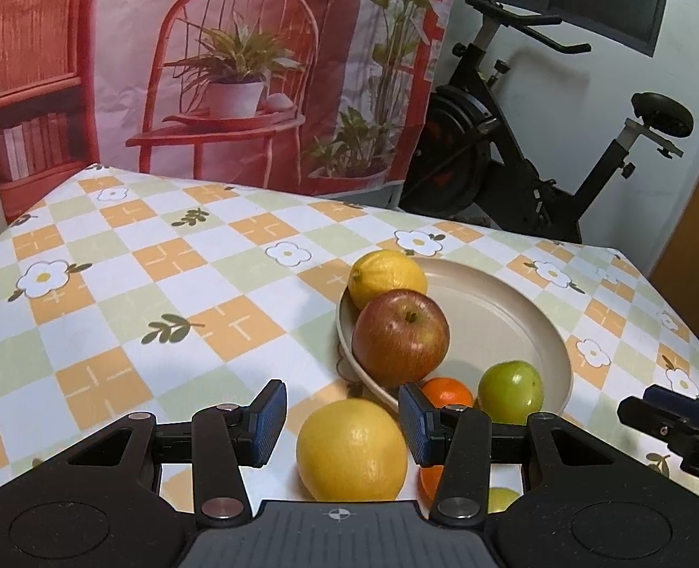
In this image, which is closer: the point at [354, 457] or the apple @ [400, 337]? -> point at [354, 457]
In this image, which is closer: the point at [600, 134] or the point at [275, 234]? -> point at [275, 234]
In this image, which is closer: the point at [441, 316] or the point at [323, 258]? -> point at [441, 316]
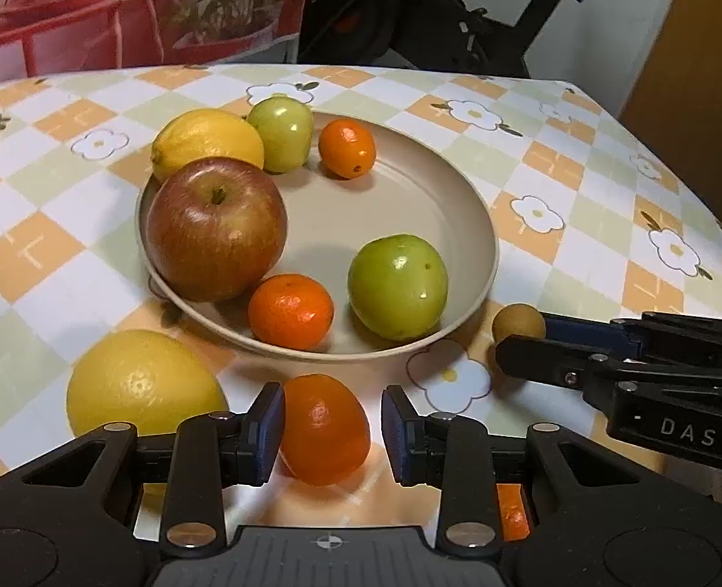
In this image, which is closer: the beige plate @ [467, 210] or the mandarin @ [291, 312]? -> mandarin
In this image, which is closer: the lemon @ [208, 144] or the large yellow citrus @ [144, 385]? -> large yellow citrus
In this image, which is closer: the brown fruit @ [519, 322] or the small orange fruit @ [323, 442]? -> small orange fruit
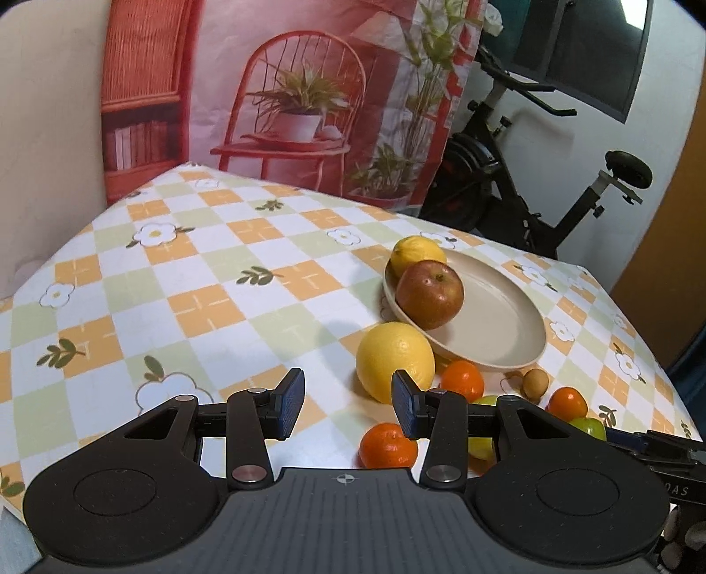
In this image, which is closer: the point at [67, 315] or the small mandarin @ [388, 445]? -> small mandarin @ [388, 445]
In this image, which is closer: the point at [290, 197] or the point at [276, 52]? -> point at [290, 197]
In this image, which is closer: the point at [323, 180] or the point at [373, 243]? -> point at [373, 243]
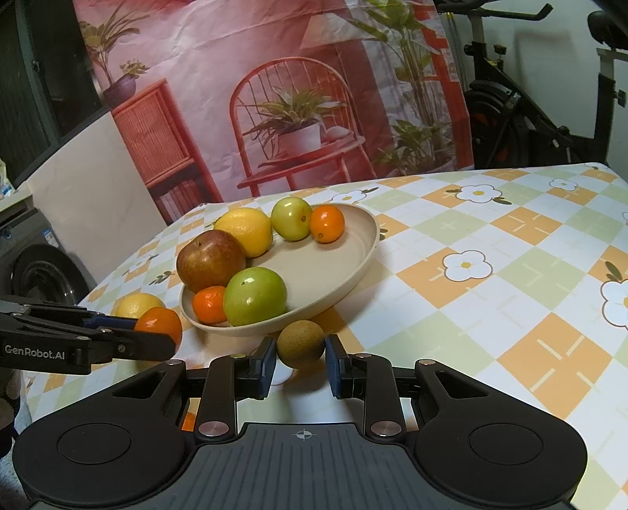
In this image, which is closer: the printed backdrop @ [274, 98] or the small brown round fruit @ [301, 344]? -> small brown round fruit
In this image, which is closer: the point at [544, 315] or the checked flower-print cloth @ [510, 274]? -> point at [544, 315]
In this image, which is closer: the point at [398, 36] or the point at [416, 320]? -> point at [416, 320]
